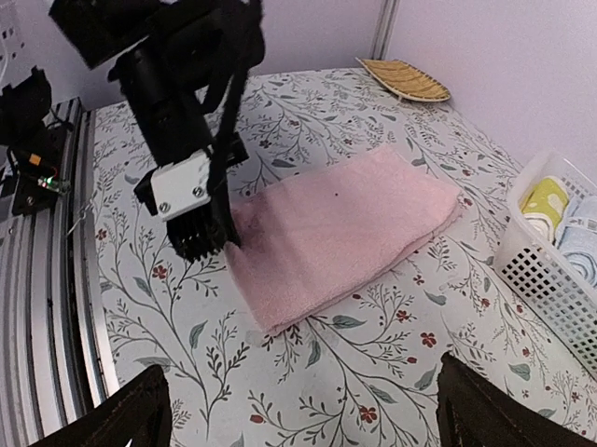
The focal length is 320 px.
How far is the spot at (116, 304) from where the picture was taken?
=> Around 26.2cm.
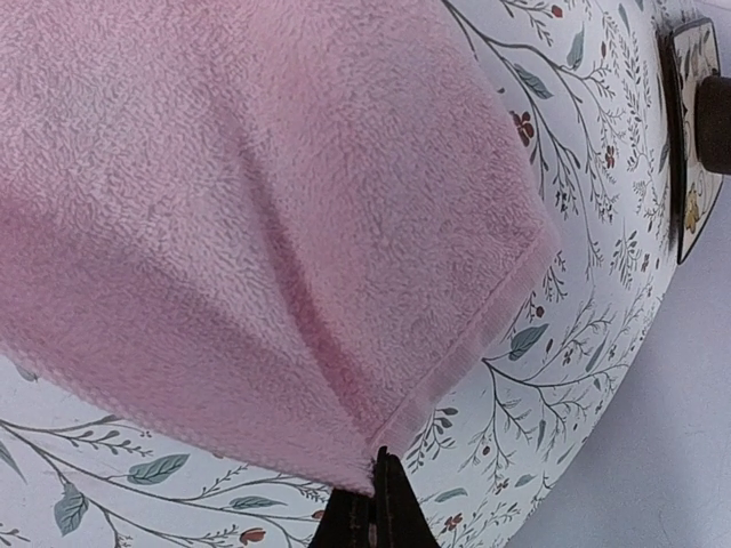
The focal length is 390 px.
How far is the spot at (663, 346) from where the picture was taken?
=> Around 32.5cm.
